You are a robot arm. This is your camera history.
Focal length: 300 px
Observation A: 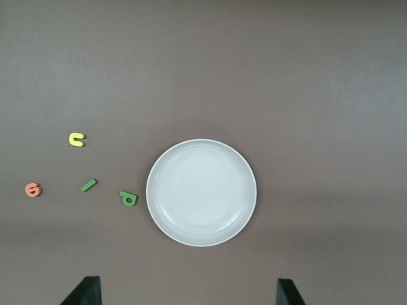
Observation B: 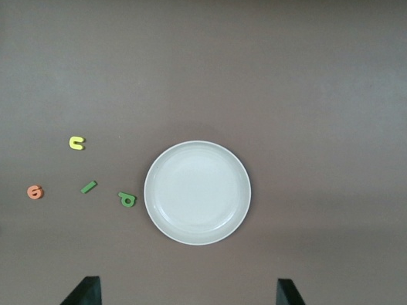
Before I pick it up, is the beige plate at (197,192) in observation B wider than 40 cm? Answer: no
